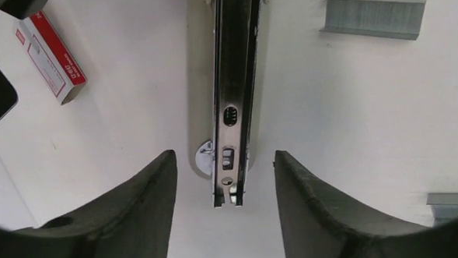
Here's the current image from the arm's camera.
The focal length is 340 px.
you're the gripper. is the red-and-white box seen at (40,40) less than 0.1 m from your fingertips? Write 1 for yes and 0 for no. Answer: 0
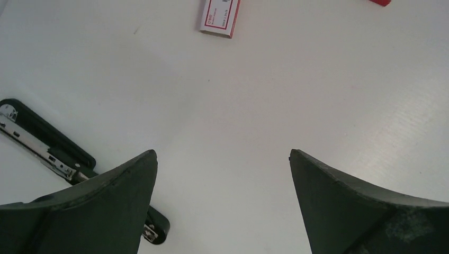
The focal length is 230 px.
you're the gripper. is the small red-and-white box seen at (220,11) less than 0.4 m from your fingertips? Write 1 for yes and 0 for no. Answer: 1
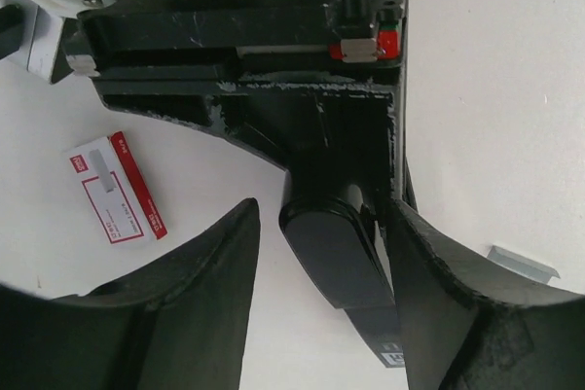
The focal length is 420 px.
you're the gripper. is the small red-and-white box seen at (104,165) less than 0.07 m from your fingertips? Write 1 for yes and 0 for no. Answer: 0
